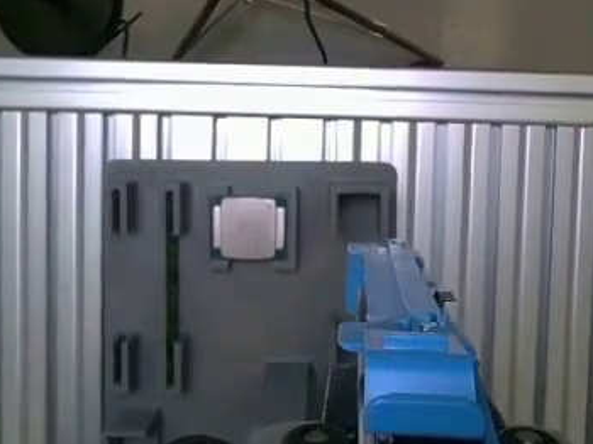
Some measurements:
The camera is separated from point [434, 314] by 146 mm.
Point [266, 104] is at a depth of 475 mm.
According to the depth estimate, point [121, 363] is 476 mm from the camera.
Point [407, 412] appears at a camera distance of 111 mm.
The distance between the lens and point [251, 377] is 487 mm.
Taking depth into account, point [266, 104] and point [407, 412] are 384 mm apart.
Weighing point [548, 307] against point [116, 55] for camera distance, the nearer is point [548, 307].
